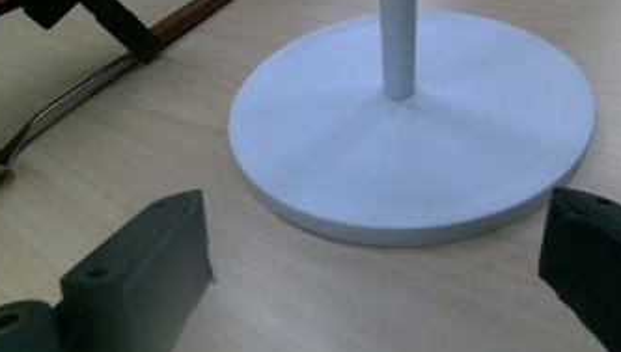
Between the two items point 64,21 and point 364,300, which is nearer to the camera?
point 364,300

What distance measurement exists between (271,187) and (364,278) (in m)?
0.07

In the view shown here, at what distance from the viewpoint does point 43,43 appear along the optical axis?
1.396ft

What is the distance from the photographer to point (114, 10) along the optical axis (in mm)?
304

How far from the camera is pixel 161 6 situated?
1.449 ft

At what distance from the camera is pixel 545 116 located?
199mm

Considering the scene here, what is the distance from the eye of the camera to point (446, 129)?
0.21 meters

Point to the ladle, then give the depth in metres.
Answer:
(64,101), 0.314 metres

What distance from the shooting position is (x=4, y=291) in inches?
7.93

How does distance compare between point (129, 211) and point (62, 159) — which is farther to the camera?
point (62, 159)

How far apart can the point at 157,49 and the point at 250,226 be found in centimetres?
21.5

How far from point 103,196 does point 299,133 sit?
0.384 feet

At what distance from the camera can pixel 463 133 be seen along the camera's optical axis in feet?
0.67

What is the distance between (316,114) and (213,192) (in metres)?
0.07

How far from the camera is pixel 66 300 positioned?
6.5 cm

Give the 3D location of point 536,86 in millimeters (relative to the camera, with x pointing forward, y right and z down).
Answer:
(218, 126, -50)

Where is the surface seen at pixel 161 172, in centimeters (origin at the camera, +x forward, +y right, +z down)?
(24.3, -8.6, -0.2)

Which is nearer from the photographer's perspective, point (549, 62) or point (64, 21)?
point (549, 62)
